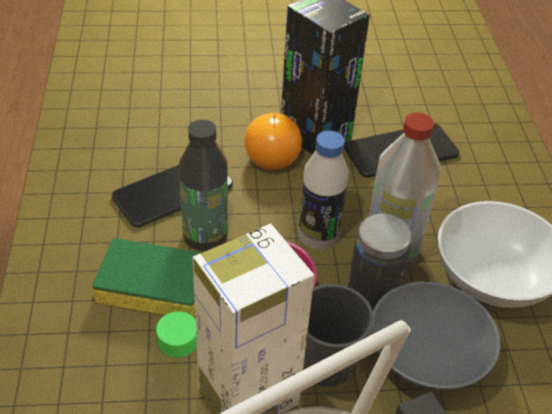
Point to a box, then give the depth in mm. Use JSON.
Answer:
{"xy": [323, 66], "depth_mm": 957}

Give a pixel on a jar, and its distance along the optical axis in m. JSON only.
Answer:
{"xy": [379, 256], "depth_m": 0.817}

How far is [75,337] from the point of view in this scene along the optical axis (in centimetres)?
83.8

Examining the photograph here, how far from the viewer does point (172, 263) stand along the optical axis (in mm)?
876

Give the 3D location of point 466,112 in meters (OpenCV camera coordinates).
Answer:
(0.278, -0.138, 1.144)

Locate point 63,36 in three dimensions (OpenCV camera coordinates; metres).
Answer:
(-0.336, -0.269, 1.236)

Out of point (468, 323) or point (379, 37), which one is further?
point (379, 37)

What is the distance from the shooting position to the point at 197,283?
26.33 inches

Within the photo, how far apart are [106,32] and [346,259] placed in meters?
0.585

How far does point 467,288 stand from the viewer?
85.6cm

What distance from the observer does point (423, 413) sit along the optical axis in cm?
74.8

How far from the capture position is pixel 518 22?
9.511 feet

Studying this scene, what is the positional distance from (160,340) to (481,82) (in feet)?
2.189

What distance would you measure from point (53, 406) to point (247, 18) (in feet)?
2.454

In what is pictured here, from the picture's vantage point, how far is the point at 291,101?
41.05 inches

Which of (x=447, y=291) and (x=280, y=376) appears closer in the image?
(x=280, y=376)

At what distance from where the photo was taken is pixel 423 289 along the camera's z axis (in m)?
0.865

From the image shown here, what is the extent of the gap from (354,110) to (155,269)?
0.361 metres
